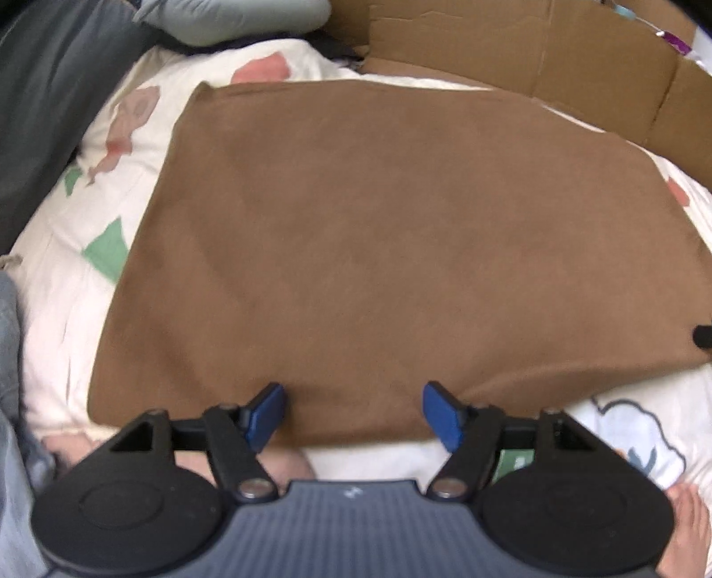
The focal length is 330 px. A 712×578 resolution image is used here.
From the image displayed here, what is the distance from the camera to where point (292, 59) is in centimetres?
28.5

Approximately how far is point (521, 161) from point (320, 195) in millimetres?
163

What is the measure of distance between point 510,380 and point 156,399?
18.0 cm

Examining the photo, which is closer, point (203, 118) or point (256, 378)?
point (256, 378)

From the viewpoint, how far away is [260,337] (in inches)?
6.41

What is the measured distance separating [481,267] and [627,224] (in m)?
0.154

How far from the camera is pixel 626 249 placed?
180mm

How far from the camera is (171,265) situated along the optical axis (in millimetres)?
180

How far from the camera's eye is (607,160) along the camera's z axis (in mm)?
236

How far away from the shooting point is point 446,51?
37.7cm

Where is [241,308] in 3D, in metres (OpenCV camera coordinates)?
(-0.062, -0.004, 0.170)

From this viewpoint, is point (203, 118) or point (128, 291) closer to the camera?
point (128, 291)

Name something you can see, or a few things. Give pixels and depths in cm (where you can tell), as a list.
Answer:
- white printed bedspread [66,284]
- brown garment [378,248]: 18.8 cm

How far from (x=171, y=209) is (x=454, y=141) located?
223mm

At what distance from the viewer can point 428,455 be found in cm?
13.8

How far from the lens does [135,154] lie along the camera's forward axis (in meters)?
0.255

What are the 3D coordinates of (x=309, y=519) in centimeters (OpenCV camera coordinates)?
(-0.9, 3.7, 5.2)

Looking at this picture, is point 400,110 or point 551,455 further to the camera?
point 400,110
